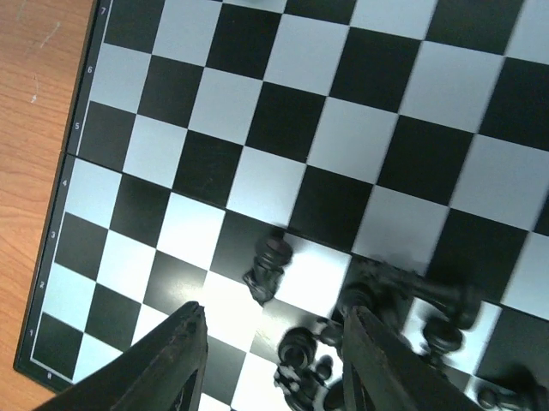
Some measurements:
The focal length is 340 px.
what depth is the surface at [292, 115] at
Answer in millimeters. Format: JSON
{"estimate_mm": 154}
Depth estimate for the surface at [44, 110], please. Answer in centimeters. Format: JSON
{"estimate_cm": 21}
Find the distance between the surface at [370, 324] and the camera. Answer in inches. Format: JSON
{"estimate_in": 3}
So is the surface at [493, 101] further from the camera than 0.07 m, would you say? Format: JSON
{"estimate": true}
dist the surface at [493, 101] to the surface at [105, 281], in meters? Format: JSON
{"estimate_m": 0.21}
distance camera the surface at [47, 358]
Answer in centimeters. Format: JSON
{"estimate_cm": 20}
